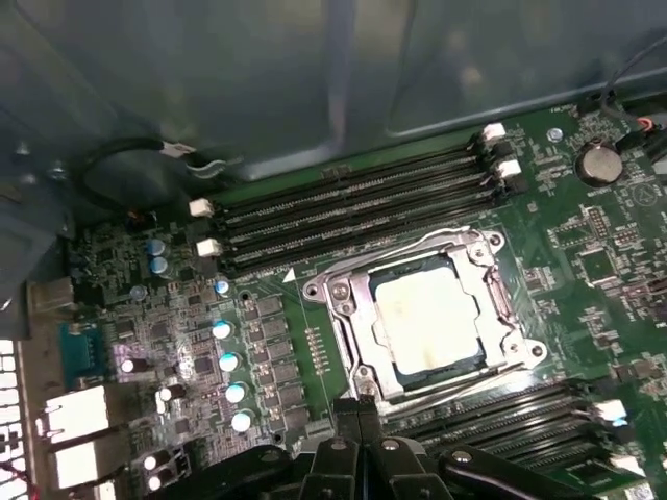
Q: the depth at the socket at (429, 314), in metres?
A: 0.190 metres
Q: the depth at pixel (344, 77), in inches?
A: 6.3 inches
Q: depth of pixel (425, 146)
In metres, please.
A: 0.217 metres
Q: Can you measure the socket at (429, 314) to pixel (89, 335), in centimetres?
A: 15.9 centimetres
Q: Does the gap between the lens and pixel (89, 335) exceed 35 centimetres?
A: no
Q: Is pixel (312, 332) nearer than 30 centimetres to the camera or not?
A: yes
